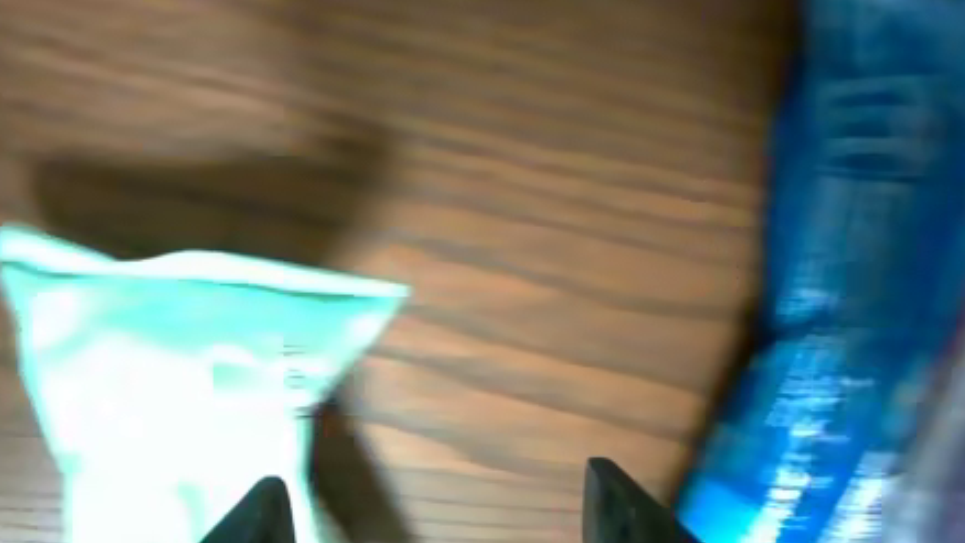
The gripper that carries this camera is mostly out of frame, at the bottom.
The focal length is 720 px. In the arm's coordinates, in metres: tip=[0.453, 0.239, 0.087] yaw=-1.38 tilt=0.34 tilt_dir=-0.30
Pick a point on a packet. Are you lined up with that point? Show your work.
Packet: at (187, 348)
Spot straight below the gripper: (360, 355)
Error right in the image ≈ -0.040 m
Error up in the image ≈ 0.007 m
Image right, in the arm's axes = (cos(yaw), sin(yaw)) = (cos(-1.38), sin(-1.38)) = (0.190, -0.982)
Image up, in the arm's axes = (-sin(yaw), cos(yaw)) = (0.982, 0.190)
Move = error right × image right + error up × image up = -0.040 × (0.190, -0.982) + 0.007 × (0.982, 0.190) = (-0.001, 0.041) m
Target = tip + move = (0.453, 0.239) + (-0.001, 0.041) = (0.452, 0.280) m
Distance to move = √((-0.001)² + 0.041²) = 0.041 m
Lined up (within 0.02 m)? 0.041 ≥ 0.02, so no
